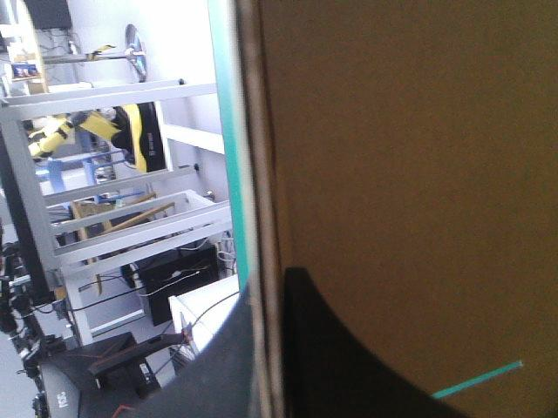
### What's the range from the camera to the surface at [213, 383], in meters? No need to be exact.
0.07

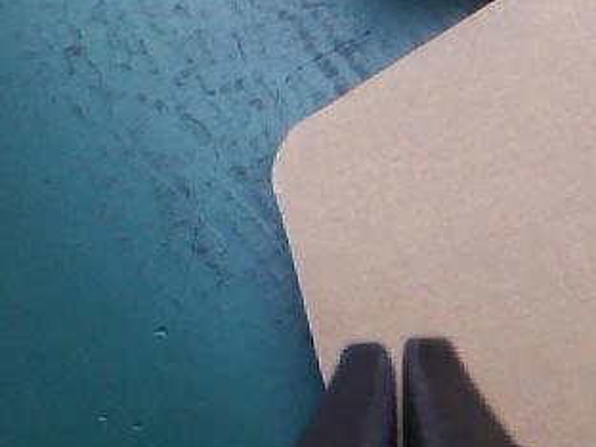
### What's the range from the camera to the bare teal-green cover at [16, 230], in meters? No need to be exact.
0.30

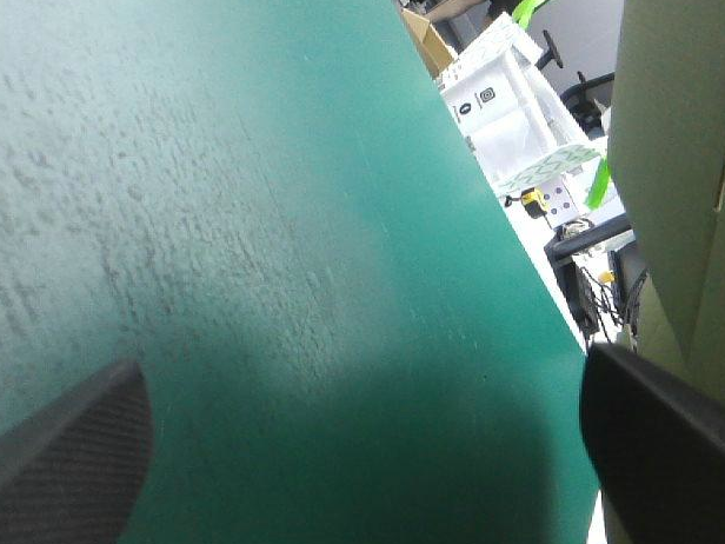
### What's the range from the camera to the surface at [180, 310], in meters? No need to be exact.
0.31

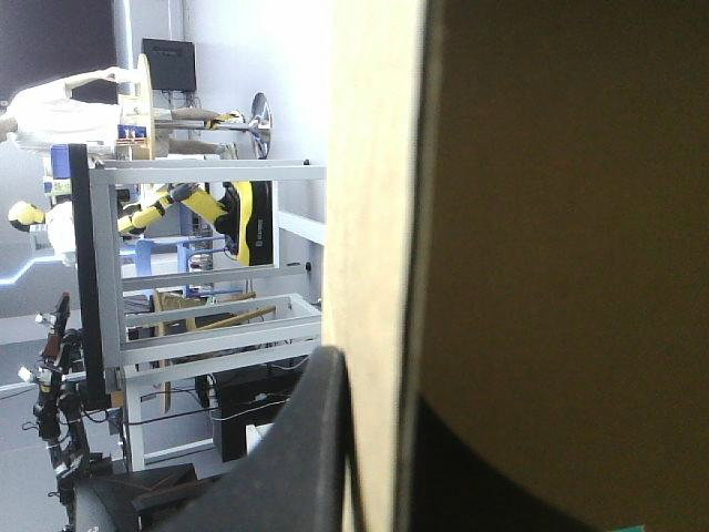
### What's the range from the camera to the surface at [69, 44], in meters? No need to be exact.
3.44

